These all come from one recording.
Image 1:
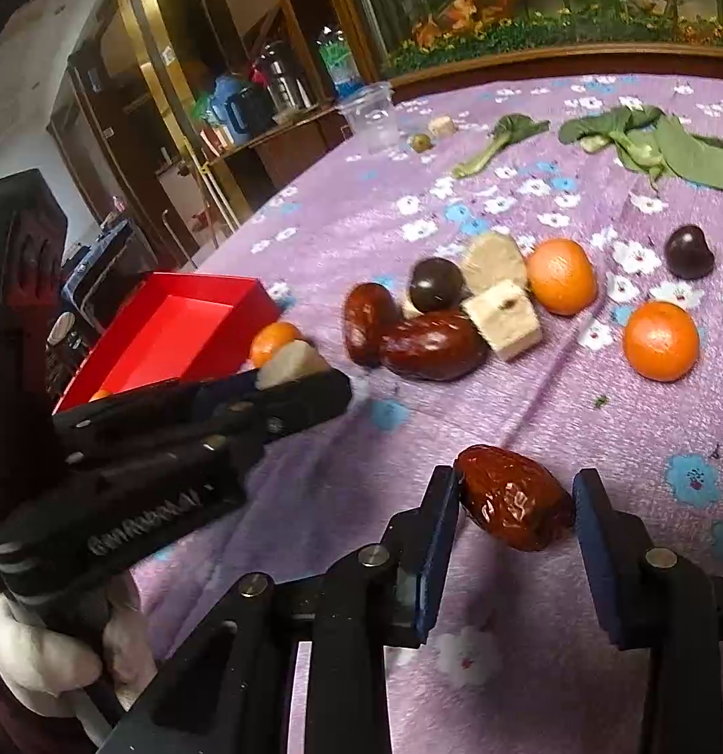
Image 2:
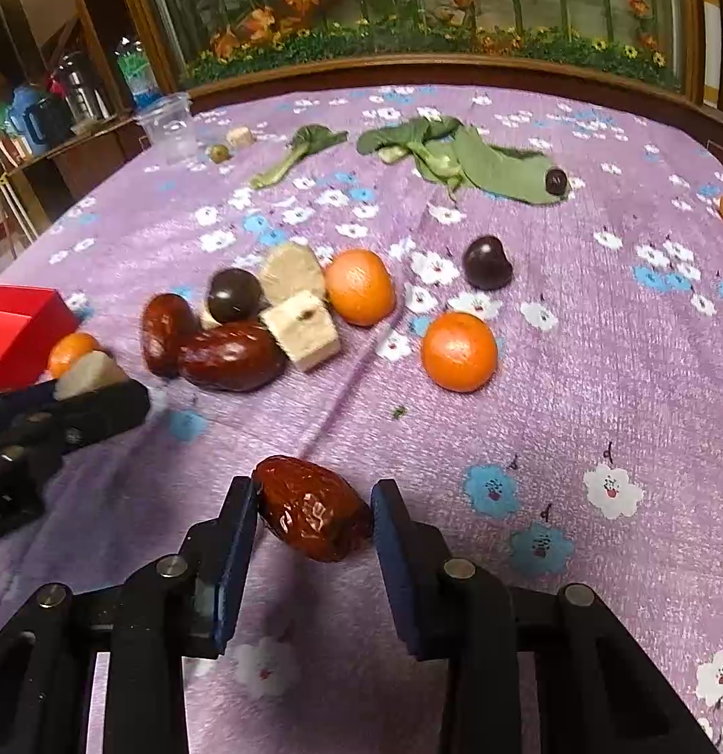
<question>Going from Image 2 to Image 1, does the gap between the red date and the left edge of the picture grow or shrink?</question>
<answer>Grow</answer>
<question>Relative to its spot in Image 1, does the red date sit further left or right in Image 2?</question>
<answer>Left</answer>
